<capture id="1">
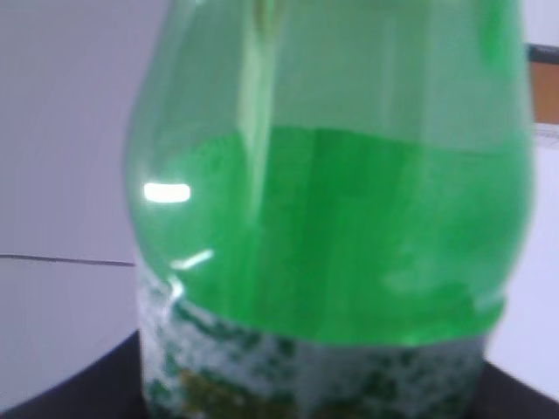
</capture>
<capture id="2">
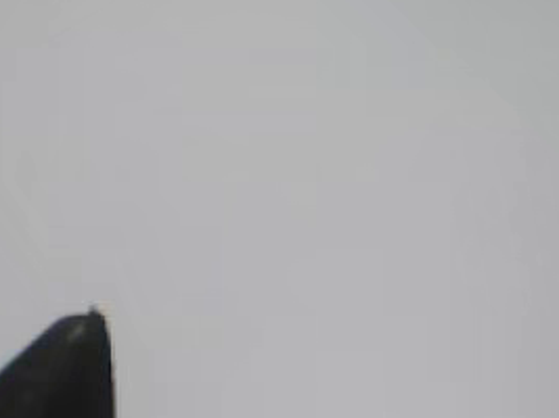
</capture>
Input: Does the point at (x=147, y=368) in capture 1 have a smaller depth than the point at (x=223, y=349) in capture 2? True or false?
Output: True
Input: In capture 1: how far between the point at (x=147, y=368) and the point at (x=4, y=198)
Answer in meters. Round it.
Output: 0.34 meters
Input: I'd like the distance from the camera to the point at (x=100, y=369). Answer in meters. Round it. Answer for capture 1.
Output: 0.08 meters
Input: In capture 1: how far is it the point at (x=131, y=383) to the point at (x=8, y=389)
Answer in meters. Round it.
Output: 0.40 meters
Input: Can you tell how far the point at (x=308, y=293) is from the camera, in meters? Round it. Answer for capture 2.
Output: 0.37 meters
